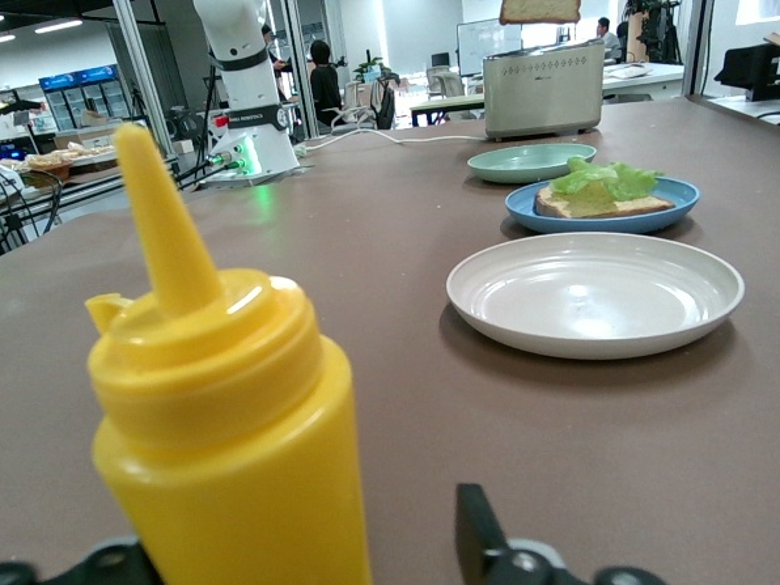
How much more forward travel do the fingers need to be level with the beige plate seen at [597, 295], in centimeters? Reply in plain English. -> The approach-axis offset between the TCP and the beige plate seen at [597, 295] is 23.0cm.
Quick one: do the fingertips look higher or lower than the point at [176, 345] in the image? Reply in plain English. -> The fingertips are lower in the image.
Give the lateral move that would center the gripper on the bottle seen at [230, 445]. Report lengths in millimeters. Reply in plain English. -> For the fingers to line up with the bottle seen at [230, 445], the hand should shift 13mm left.
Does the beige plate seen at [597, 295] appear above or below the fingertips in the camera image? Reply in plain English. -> In the camera image, the beige plate seen at [597, 295] is above the fingertips.
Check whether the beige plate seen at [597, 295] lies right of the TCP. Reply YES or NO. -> YES
